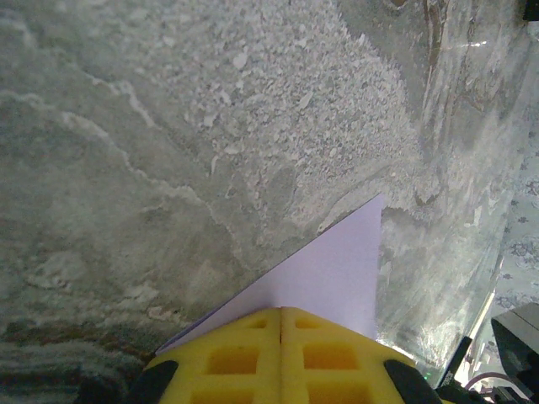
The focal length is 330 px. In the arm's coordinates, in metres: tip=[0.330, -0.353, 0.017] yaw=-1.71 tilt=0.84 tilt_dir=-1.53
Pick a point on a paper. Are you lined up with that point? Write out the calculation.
Paper: at (337, 269)
Spot straight below the gripper: (271, 322)
Gap right in the image ≈ 0.035 m
Gap up in the image ≈ 0.003 m
Image right, in the arm's axes = (cos(yaw), sin(yaw)) = (cos(-1.71), sin(-1.71)) = (-0.139, -0.990)
Image up, in the arm's axes = (-sin(yaw), cos(yaw)) = (0.990, -0.139)
Move = gap right × image right + gap up × image up = 0.035 × (-0.139, -0.990) + 0.003 × (0.990, -0.139) = (-0.002, -0.035) m
Target = tip + move = (0.330, -0.353) + (-0.002, -0.035) = (0.328, -0.388) m
Length of the move = √((-0.002)² + (-0.035)²) = 0.035 m
Lined up (within 0.02 m)? 0.035 ≥ 0.02, so no
